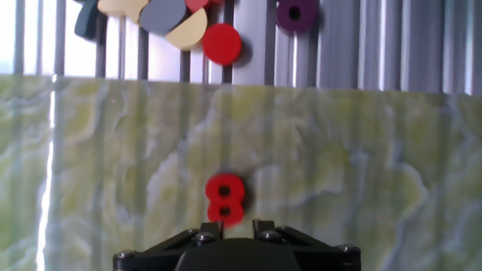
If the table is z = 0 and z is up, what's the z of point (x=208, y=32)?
Around 1.6 centimetres
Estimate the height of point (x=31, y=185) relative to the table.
Around 0.0 centimetres
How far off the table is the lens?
Around 30.6 centimetres
